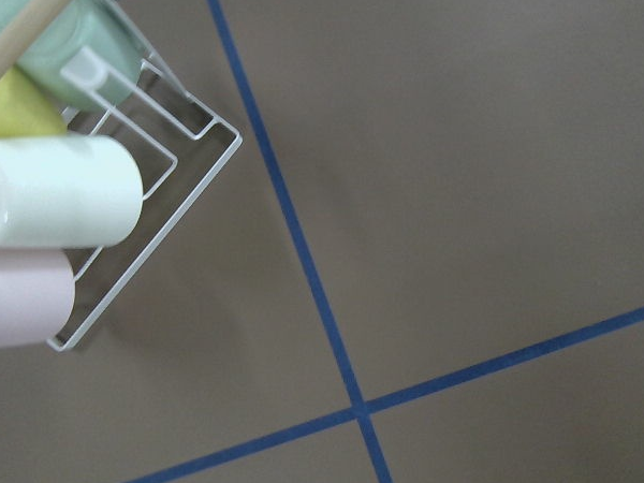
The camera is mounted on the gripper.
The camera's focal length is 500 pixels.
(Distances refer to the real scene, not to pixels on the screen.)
Straight-line distance, the spot at 333,231 to the spot at 400,414: 148 millimetres.
The spot at 547,155 is at a depth of 393 millimetres.
In the depth comparison of the spot at 333,231 and the spot at 77,232, the closer one is the spot at 77,232.
The distance of the spot at 135,370 from the spot at 188,245 is about 105 millimetres.
From the lens, the spot at 135,370 is about 384 millimetres away.
The spot at 351,297 sits 385 millimetres from the camera.
The depth of the spot at 188,245 is 394 millimetres.
